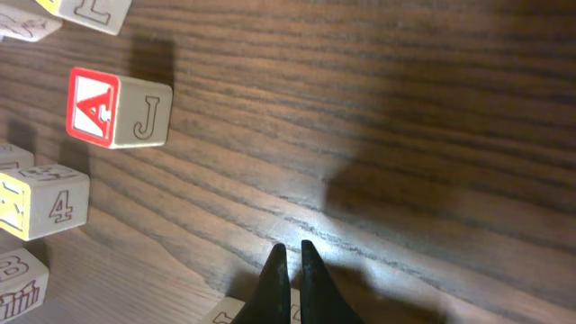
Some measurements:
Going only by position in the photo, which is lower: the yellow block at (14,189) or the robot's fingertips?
In the photo, the robot's fingertips appear lower than the yellow block at (14,189).

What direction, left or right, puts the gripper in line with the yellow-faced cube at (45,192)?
Left, I think.

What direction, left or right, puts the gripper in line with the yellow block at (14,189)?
Left, I think.

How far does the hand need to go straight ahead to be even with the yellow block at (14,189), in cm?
5.4 centimetres more.

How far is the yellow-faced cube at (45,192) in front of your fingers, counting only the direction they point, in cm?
The yellow-faced cube at (45,192): 5.5 centimetres.

